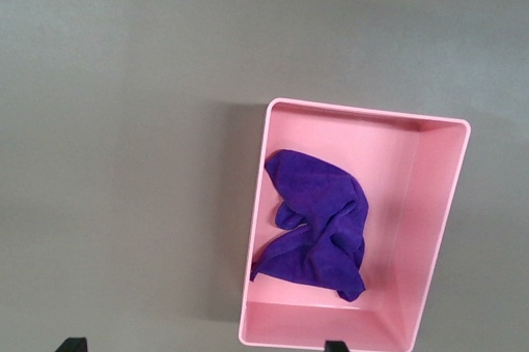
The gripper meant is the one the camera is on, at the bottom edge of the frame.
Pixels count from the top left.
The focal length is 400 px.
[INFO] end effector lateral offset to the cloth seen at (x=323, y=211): Right: 5 inches.
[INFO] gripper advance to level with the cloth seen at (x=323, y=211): 15 inches.
